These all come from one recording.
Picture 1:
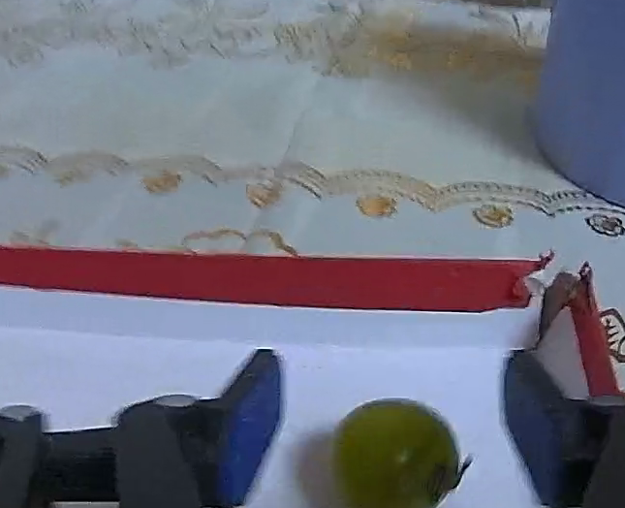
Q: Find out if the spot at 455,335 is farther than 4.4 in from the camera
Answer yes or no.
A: Yes.
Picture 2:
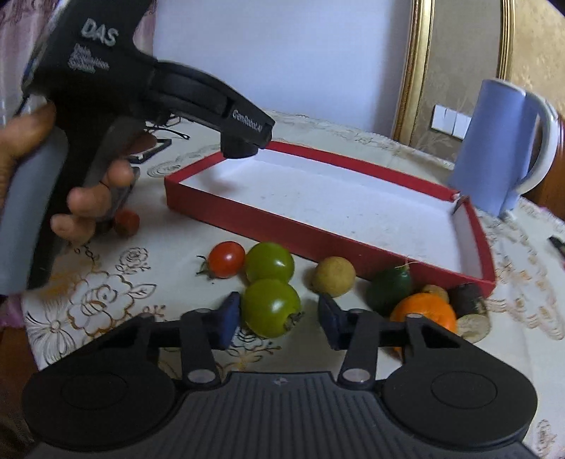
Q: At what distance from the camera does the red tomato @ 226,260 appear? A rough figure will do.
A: 7 in.
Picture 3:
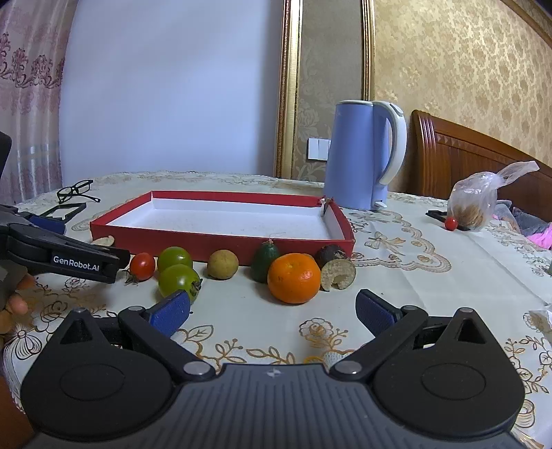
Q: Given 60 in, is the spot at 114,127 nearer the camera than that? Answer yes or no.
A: Yes.
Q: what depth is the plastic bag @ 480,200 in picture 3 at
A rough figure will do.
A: 15 in.
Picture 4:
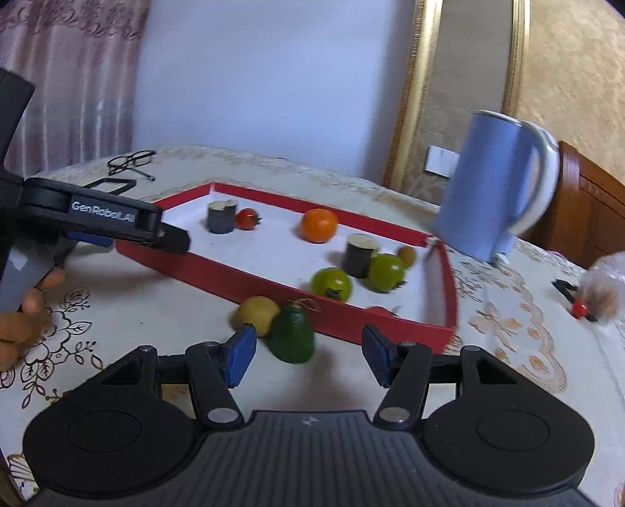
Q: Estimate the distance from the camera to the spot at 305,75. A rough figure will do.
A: 37 in.
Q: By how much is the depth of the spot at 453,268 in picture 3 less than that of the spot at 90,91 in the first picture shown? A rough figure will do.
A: 7 in.
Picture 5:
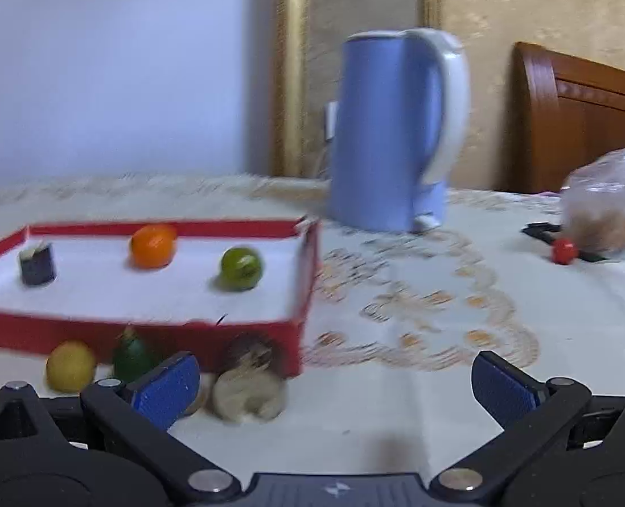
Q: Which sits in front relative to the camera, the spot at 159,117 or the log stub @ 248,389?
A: The log stub @ 248,389.
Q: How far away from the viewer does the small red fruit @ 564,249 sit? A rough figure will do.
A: 15 in.
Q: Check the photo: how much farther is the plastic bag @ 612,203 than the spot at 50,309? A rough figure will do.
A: 2 in.
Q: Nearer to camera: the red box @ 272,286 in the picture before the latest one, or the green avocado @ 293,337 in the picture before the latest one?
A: The green avocado.
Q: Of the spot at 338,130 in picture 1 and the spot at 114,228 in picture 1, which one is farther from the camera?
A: The spot at 338,130 in picture 1.
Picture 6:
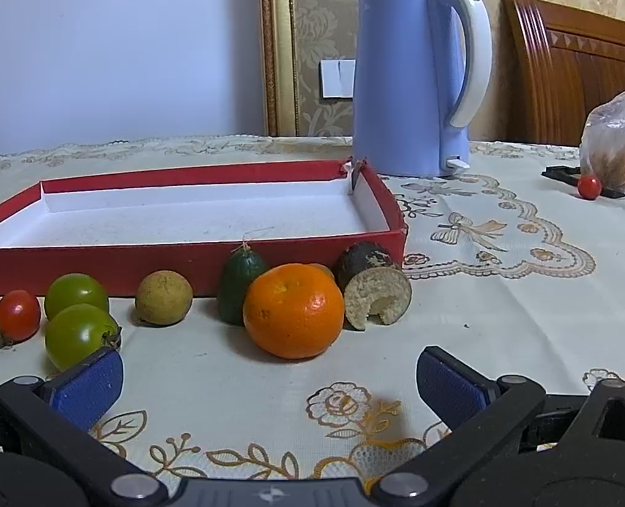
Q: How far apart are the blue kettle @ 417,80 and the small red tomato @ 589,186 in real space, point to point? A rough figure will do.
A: 9 in.
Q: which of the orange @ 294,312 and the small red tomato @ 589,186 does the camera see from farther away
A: The small red tomato.
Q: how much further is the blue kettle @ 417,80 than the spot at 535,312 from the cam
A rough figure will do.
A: 10 in.
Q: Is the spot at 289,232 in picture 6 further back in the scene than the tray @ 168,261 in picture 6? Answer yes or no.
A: Yes.
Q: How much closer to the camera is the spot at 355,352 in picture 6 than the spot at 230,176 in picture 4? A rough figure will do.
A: 14 in.
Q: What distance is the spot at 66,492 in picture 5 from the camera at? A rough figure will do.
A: 2 in.
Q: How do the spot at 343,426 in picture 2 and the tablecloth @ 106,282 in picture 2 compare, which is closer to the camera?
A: The spot at 343,426 in picture 2.
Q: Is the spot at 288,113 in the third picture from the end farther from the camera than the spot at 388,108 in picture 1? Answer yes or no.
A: Yes.
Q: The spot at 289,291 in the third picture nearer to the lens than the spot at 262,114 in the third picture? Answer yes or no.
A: Yes.
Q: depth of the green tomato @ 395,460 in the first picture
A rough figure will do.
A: 7 in.
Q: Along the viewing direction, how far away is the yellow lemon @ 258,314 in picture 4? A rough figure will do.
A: 7 in.
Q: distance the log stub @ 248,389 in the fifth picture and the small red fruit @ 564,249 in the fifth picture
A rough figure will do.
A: 14 in.
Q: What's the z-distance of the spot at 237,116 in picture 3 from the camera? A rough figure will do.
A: 42 in.
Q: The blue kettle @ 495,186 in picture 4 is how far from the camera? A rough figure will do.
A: 14 in.
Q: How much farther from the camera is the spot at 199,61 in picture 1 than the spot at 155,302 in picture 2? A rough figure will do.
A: 12 in.
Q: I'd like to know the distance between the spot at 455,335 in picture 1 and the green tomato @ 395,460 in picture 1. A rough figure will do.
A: 3 in.
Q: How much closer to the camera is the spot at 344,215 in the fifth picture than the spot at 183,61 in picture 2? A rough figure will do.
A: 21 in.
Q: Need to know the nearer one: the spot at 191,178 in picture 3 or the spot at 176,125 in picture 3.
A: The spot at 191,178 in picture 3.
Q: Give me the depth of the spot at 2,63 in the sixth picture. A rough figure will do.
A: 37 in.
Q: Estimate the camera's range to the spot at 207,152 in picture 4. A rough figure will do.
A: 31 in.
